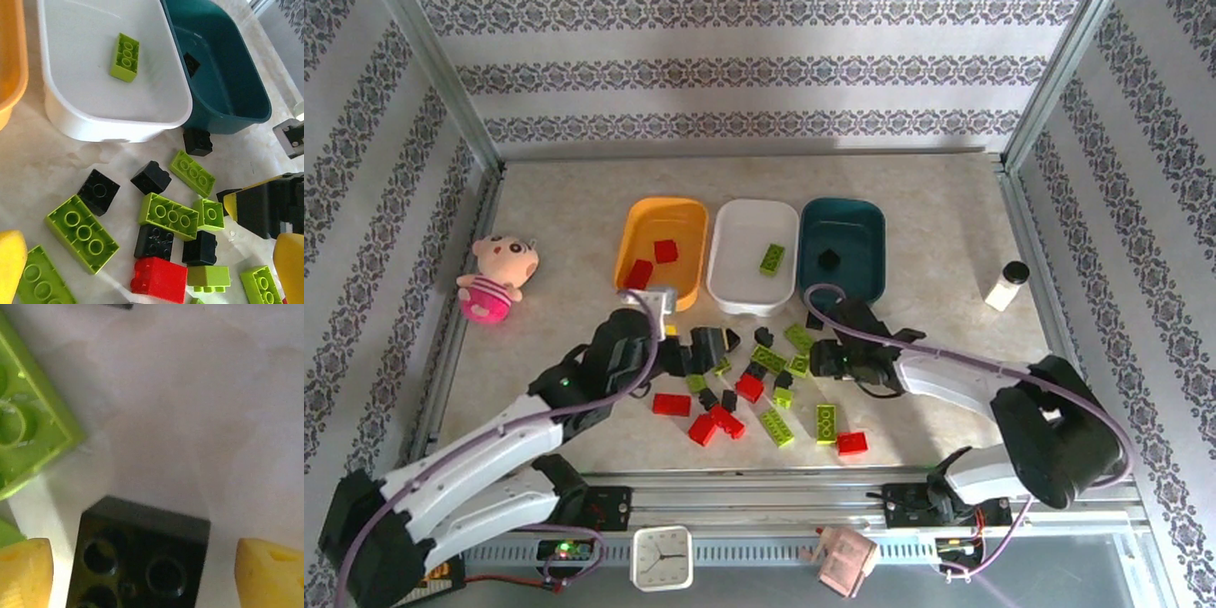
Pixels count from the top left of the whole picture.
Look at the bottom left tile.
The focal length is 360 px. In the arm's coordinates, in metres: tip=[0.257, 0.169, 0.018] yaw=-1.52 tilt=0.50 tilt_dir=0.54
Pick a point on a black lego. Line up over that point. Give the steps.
Black lego: pixel (138, 571)
Going straight down, the gripper lands at: (144, 556)
Gap right in the image ≈ 0.002 m
Gap up in the image ≈ 0.001 m
Image right, in the arm's axes = (cos(yaw), sin(yaw)) = (cos(-1.52), sin(-1.52)) = (0.051, -0.999)
Image up, in the arm's axes = (-sin(yaw), cos(yaw)) = (0.999, 0.051)
Move = gap right · image right + gap up · image up = 0.002 · (0.051, -0.999) + 0.001 · (0.999, 0.051) = (0.001, -0.002) m
Target = tip + move = (0.257, 0.169) + (0.001, -0.002) = (0.258, 0.167) m
Distance to move = √(0.001² + (-0.002)²) = 0.002 m
Lined up before the move (within 0.02 m)? 0.002 < 0.02, so yes
